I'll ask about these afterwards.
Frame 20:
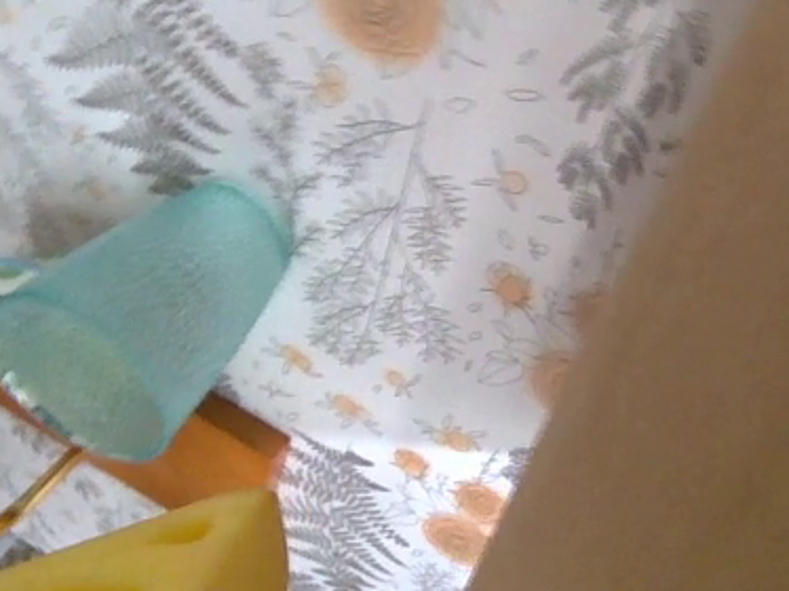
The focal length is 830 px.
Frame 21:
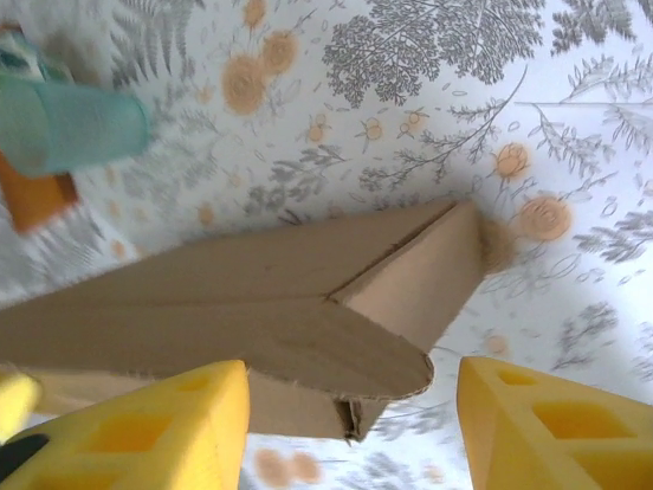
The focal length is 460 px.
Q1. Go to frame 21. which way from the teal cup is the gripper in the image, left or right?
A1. right

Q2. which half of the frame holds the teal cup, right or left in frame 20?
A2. left

